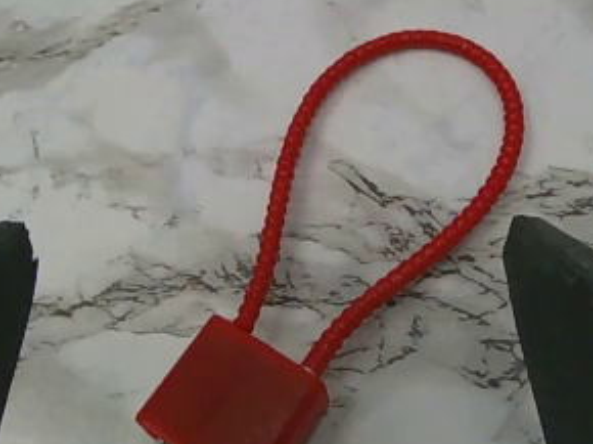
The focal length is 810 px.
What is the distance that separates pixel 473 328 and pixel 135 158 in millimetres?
109

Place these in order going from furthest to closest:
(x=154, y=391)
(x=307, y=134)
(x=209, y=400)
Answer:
(x=307, y=134) → (x=154, y=391) → (x=209, y=400)

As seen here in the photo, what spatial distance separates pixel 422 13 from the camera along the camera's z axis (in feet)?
0.80

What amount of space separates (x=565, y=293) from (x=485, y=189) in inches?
3.56

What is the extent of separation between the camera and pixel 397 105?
231mm

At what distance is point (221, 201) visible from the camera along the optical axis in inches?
8.99

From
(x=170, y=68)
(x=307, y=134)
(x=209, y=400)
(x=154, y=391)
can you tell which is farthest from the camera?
(x=170, y=68)

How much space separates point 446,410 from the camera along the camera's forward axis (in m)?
0.19

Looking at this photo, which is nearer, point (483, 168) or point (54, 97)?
point (483, 168)

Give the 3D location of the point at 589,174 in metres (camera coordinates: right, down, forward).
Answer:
(0.078, -0.013, 0.211)

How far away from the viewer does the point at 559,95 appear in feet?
0.73

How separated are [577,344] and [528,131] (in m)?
0.11

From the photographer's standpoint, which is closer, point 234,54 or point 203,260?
point 203,260

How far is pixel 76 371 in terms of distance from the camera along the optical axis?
0.21m

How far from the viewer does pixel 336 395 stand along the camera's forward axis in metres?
0.20

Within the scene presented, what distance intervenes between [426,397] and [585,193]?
68 millimetres

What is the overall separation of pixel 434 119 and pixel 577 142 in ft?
0.13

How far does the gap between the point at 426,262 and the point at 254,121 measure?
0.229ft

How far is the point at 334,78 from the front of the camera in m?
0.23

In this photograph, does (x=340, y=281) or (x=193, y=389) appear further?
(x=340, y=281)

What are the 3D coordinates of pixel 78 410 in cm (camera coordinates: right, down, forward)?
(-5.5, 4.7, 21.0)

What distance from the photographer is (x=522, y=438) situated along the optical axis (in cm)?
18.7

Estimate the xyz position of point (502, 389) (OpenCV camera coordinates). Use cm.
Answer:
(4.8, 3.9, 19.3)
